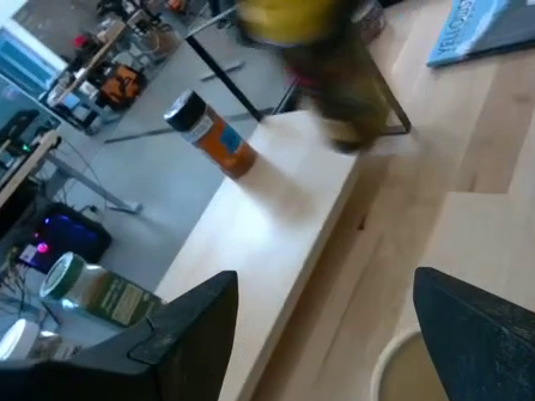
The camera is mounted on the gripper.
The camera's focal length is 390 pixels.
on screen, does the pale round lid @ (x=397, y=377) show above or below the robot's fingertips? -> below
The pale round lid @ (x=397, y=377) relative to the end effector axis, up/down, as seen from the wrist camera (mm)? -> down by 56 mm
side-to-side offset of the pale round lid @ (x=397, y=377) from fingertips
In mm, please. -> right by 34 mm
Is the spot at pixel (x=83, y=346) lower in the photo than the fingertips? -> yes
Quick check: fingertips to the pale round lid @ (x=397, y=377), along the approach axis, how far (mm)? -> 27 mm
